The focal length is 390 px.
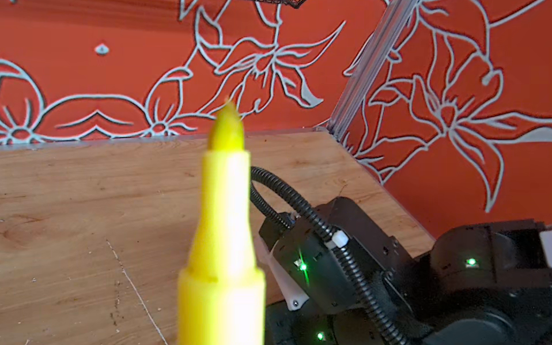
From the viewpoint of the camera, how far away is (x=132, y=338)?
0.387 meters

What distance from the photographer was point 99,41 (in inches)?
21.62

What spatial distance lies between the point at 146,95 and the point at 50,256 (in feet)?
1.038

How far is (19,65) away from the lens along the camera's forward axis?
19.61 inches

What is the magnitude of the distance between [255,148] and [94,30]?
1.155ft

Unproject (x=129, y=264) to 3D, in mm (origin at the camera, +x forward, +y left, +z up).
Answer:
(456, 185, -107)

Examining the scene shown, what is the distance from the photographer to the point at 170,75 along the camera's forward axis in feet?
2.142

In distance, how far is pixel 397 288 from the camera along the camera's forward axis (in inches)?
10.74

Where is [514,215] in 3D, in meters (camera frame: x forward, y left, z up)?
(0.747, -0.398, -0.075)

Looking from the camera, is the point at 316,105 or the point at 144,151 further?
the point at 316,105

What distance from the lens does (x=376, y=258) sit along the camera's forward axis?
274 mm

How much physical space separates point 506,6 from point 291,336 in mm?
651

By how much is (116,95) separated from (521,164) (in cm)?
68.2

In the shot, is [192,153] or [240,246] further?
[192,153]

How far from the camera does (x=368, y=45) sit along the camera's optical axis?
902mm

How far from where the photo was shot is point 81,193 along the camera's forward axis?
0.509 m

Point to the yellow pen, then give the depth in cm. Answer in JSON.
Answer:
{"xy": [220, 300], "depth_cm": 5.9}

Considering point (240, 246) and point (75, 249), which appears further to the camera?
point (75, 249)
